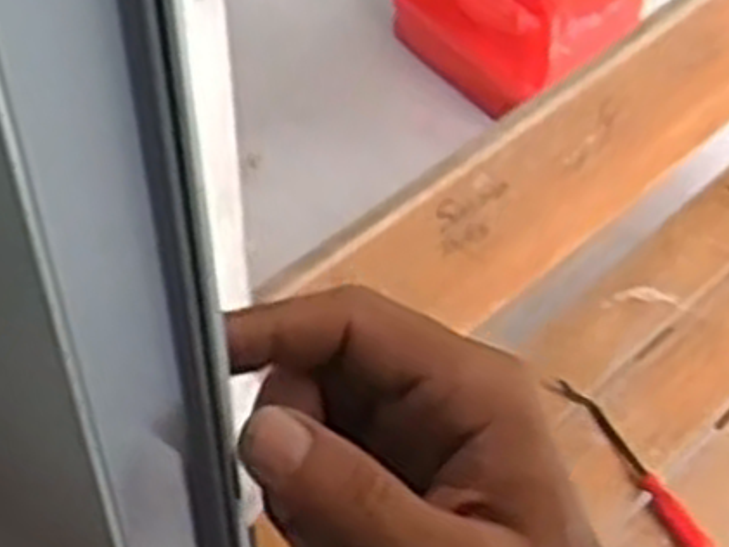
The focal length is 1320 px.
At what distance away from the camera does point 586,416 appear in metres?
1.26

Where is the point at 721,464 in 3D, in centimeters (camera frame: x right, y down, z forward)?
(33.5, 18.0, 125.0)

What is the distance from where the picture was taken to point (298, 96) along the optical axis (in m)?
2.07

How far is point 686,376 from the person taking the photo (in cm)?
132.8

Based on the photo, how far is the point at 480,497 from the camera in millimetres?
336

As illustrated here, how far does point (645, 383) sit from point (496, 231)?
1.242ft

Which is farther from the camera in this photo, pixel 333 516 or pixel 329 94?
pixel 329 94

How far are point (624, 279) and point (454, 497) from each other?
107.8 centimetres

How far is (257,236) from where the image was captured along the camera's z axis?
6.558ft

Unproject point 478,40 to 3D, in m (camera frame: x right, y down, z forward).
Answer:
(0.185, -0.378, 2.158)

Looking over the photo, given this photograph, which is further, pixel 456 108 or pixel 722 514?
pixel 456 108

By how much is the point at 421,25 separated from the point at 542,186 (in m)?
1.26

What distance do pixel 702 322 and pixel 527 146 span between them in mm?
460

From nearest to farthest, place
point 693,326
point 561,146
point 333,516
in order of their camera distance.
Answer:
1. point 333,516
2. point 561,146
3. point 693,326

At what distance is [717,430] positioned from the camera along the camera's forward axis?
128.4 centimetres

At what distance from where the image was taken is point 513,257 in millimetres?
1043

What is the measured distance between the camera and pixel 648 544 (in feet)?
3.88

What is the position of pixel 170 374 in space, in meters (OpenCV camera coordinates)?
(-0.050, 0.026, 0.340)

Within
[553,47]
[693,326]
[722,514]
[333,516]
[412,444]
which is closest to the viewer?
[333,516]

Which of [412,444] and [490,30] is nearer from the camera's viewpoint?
[412,444]

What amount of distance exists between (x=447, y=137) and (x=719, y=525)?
114.8cm

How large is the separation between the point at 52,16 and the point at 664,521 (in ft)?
3.40

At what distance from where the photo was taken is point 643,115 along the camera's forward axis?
1.09 meters
